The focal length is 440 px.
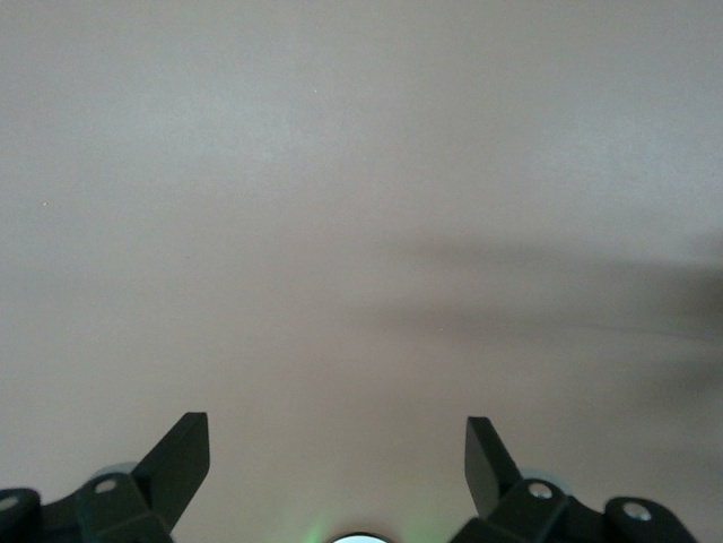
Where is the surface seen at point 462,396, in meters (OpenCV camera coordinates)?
(0.138, 0.170, 0.619)

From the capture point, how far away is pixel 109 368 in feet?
2.031

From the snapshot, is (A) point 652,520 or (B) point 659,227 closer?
(A) point 652,520

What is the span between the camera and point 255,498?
659mm

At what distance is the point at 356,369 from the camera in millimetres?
613

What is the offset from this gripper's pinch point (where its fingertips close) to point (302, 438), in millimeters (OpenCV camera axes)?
(-81, 174, 472)

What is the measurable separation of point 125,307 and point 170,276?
79mm

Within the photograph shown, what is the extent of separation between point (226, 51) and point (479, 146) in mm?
333

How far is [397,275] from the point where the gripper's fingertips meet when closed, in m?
0.428

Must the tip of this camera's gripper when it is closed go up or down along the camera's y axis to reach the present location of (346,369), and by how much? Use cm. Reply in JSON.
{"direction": "down", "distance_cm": 6.8}

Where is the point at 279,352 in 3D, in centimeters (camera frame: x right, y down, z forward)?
(-11.9, 10.6, 61.0)

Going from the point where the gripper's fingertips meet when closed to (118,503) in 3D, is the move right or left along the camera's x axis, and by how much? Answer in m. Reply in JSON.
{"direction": "left", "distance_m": 0.045}

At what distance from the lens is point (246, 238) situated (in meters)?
0.578

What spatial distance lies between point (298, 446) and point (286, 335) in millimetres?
171

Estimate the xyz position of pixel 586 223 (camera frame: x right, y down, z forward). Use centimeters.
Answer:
(28.9, -6.9, 56.7)

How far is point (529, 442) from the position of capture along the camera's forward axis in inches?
24.87

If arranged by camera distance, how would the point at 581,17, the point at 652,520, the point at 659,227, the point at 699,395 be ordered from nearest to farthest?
the point at 652,520
the point at 581,17
the point at 659,227
the point at 699,395

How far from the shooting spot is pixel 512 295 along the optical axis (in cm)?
58.8

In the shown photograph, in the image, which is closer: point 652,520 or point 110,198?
point 652,520

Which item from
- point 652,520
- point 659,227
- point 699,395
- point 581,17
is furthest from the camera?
point 699,395

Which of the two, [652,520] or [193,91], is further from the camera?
[193,91]

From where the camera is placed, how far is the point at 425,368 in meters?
0.611

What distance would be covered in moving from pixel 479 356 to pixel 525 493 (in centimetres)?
51.9

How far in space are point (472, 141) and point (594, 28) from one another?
0.192 m

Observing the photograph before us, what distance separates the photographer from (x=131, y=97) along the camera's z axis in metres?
0.544

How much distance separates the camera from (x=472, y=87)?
53.6 centimetres

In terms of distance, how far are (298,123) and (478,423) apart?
18.96 inches
